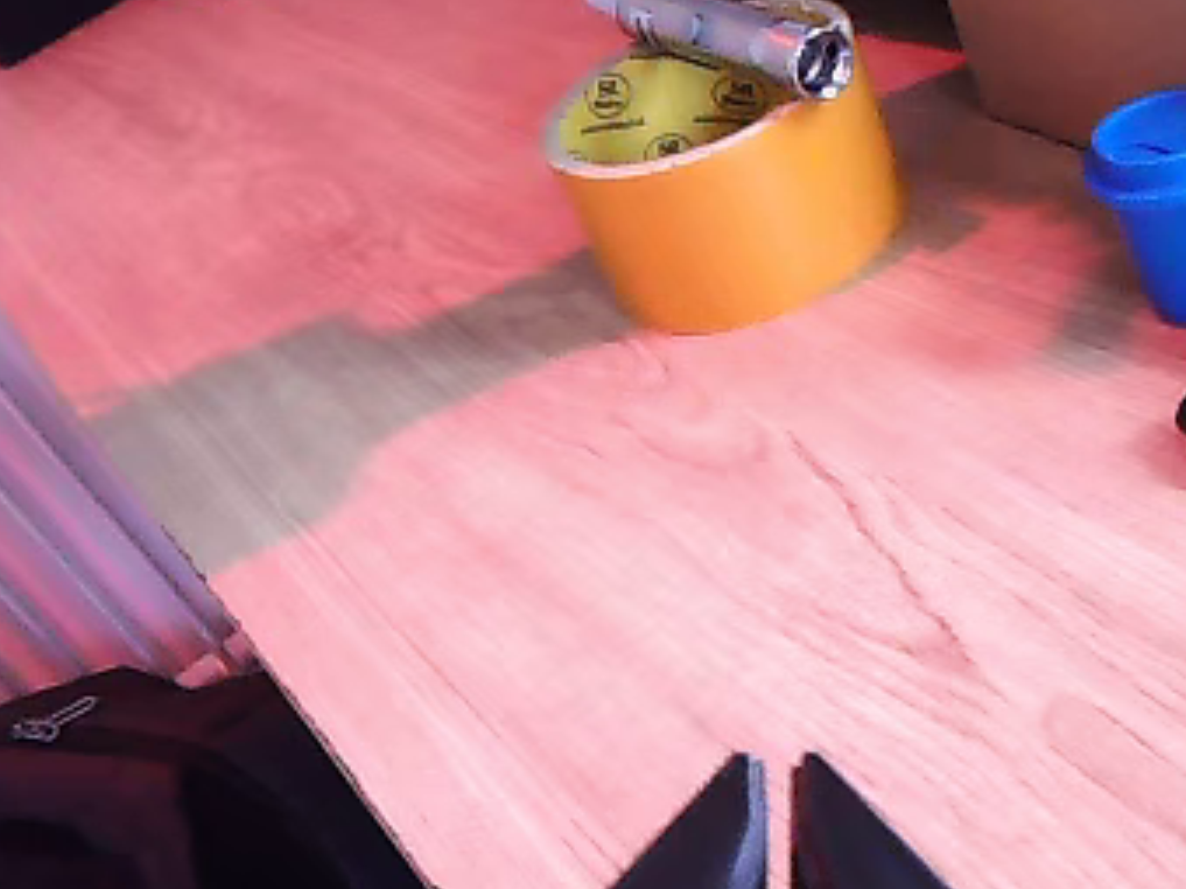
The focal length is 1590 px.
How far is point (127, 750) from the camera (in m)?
0.985
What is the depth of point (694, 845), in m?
0.111
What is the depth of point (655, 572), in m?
0.346
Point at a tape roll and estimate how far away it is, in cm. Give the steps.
Location: (732, 201)
Edges: (584, 223), (883, 124)
Apparent size = sqrt((883 - 584)**2 + (223 - 124)**2) = 315 px
Real size ~ 7.9 cm
Depth = focal length * real size / apparent size = 1590 * 7.9 / 315 = 39.9 cm
